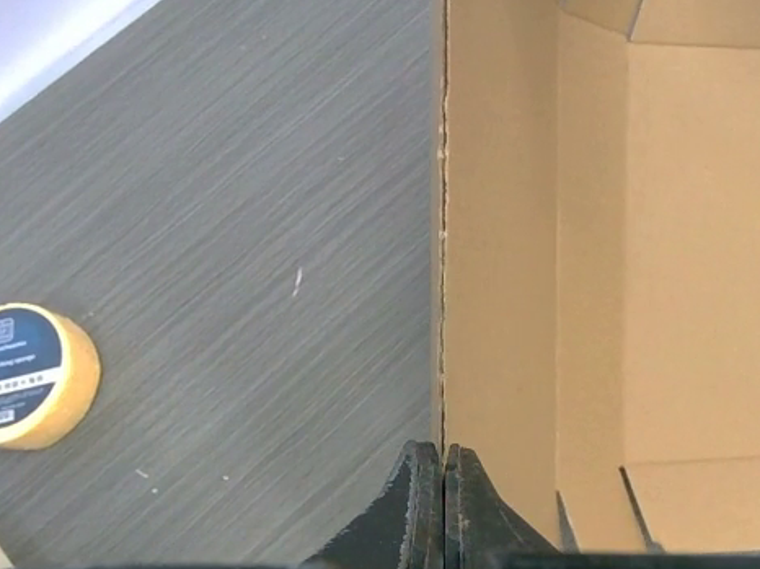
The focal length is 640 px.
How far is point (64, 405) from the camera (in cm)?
46.6
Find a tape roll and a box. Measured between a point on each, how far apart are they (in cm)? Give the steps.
Tape roll: at (18, 379), depth ≈ 46.4 cm
Box: at (706, 207), depth ≈ 37.9 cm
Offset across the image ≈ 48.0 cm
Depth offset = 46.4 − 37.9 = 8.5 cm
Total distance = √(offset across the image² + depth offset²) = √(48.0² + 8.5²) = 48.7 cm
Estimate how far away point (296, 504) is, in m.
0.457
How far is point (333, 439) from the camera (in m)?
0.467
